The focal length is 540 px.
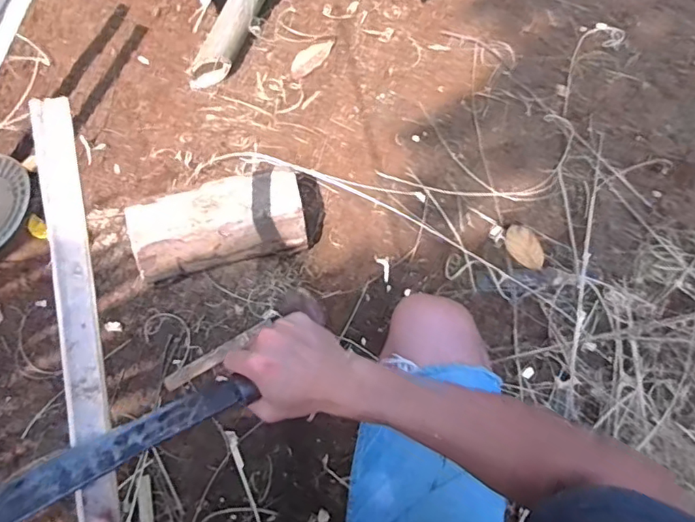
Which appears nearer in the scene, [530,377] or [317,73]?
[530,377]

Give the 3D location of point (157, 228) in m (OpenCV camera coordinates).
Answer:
(-0.301, -0.051, 0.827)

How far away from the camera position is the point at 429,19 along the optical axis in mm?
1139

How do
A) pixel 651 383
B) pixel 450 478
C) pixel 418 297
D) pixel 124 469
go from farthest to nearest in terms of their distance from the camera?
pixel 651 383 → pixel 124 469 → pixel 418 297 → pixel 450 478

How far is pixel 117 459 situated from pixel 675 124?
1136 mm

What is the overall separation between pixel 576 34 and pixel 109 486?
1158mm

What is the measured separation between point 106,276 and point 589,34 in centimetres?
106.4

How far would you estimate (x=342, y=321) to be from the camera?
0.934 metres

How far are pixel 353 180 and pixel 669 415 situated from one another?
0.624 metres

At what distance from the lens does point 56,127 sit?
17.90 inches

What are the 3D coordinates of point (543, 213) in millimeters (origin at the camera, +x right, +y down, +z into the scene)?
(349, -85, 1006)

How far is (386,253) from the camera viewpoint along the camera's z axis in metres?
0.972

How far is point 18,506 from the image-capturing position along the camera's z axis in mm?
405

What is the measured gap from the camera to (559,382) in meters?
0.906

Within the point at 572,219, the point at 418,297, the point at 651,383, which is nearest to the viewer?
the point at 418,297

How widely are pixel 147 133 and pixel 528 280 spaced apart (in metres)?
0.754

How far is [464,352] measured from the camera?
2.075 feet

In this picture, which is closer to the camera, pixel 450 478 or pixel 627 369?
pixel 450 478

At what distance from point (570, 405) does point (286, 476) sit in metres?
0.462

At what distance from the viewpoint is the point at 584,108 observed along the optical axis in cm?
108.0

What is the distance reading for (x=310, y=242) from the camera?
3.174 ft

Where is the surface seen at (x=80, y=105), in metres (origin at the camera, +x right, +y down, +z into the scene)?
(-0.525, -0.305, 1.013)

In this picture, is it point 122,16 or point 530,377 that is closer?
point 530,377
